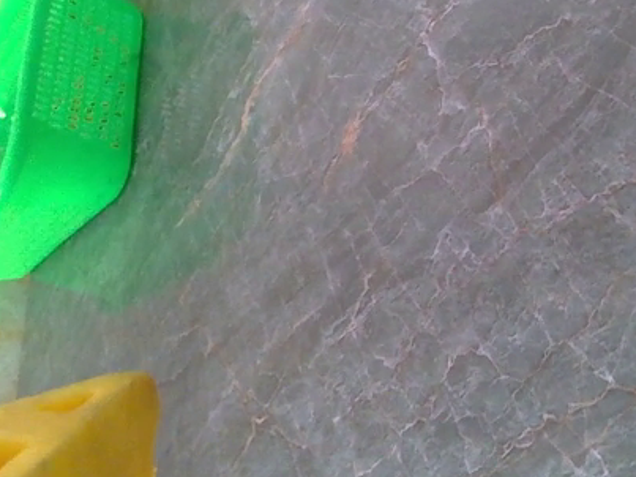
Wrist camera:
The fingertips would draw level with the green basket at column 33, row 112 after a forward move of 34.6 centimetres.
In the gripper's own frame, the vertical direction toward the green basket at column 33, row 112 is down.
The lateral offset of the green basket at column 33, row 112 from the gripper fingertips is 26.6 centimetres to the left.
